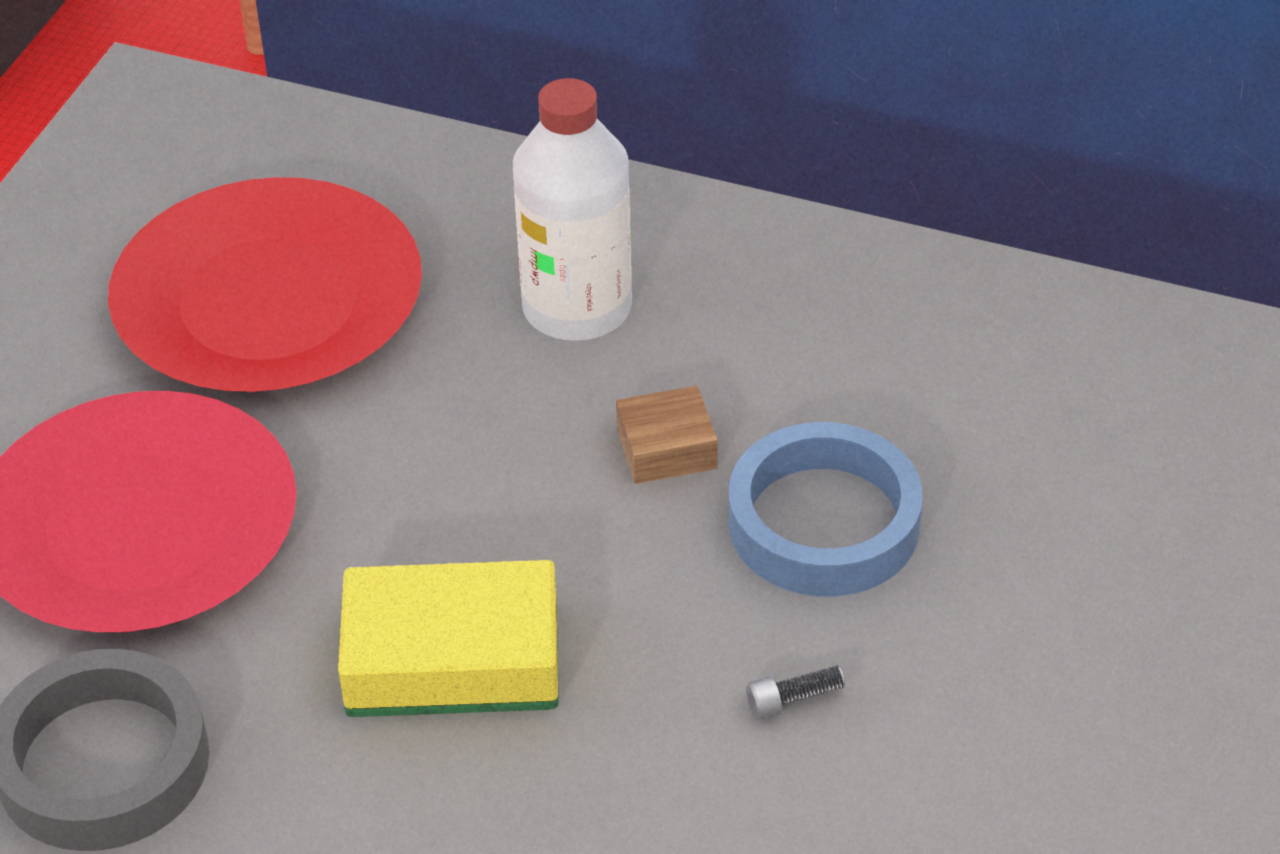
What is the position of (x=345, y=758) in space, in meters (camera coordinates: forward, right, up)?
(1.236, -0.139, -0.157)

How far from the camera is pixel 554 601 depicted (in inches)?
49.49

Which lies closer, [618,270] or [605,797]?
[605,797]

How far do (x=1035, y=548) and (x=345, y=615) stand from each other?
0.349 meters

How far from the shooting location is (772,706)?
1.237m

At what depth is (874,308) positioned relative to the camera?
1443 mm

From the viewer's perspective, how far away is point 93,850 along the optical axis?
1202mm

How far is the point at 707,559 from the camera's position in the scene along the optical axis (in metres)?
1.318

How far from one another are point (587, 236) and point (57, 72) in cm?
135.5

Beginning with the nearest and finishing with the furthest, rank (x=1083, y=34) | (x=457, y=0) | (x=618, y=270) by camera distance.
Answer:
1. (x=618, y=270)
2. (x=1083, y=34)
3. (x=457, y=0)

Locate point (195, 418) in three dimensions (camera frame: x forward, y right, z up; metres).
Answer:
(1.375, -0.234, 0.004)

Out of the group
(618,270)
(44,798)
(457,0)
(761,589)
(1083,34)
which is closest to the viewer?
(44,798)

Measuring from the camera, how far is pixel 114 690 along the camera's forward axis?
1.258 m

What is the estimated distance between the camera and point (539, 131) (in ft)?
4.452

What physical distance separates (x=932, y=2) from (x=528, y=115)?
0.324m

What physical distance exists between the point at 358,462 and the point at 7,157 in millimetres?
1251

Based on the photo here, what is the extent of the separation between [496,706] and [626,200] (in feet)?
0.964

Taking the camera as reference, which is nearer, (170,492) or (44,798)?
(44,798)

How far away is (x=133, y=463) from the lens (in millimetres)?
1365

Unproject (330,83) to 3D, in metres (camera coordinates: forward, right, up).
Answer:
(1.854, -0.220, 0.244)

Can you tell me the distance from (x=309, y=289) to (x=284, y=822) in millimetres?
357

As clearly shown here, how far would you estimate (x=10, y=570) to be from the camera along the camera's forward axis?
1304mm

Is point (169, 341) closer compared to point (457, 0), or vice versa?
point (169, 341)
